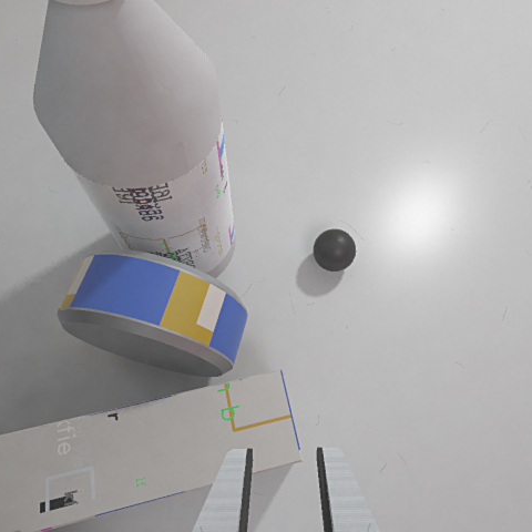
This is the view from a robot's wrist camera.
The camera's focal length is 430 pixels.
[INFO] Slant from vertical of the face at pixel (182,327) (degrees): 57
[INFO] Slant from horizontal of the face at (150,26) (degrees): 60
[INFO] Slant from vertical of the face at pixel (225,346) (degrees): 23
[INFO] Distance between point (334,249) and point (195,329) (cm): 10.7
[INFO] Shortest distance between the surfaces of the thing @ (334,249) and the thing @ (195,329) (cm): 6.1
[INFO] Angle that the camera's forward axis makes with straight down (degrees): 25
